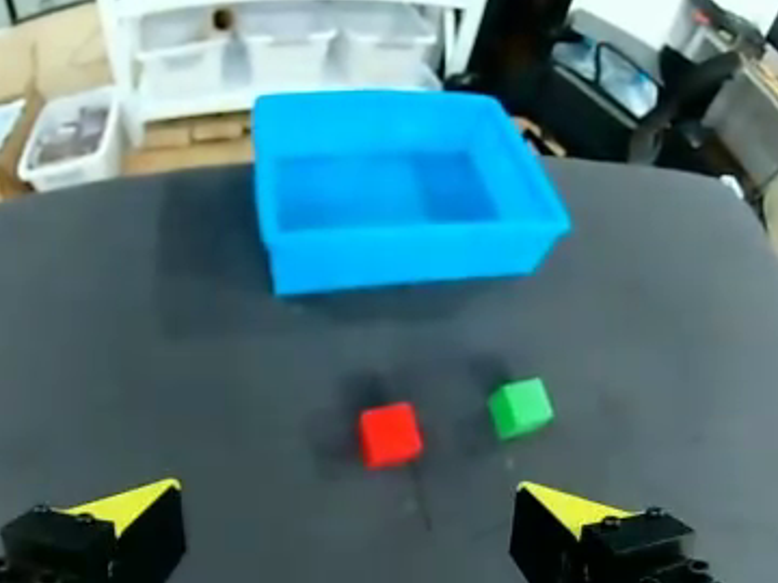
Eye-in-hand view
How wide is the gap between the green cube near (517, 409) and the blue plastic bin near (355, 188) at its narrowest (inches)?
3.7

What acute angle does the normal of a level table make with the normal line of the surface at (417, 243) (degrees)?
85

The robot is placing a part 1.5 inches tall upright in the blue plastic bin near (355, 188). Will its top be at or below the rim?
yep

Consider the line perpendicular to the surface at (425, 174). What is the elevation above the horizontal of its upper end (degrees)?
88

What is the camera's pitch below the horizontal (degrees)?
55

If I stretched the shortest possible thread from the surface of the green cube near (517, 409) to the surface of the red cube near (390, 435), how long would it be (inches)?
2.5

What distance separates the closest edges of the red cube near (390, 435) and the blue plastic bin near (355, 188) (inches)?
3.8

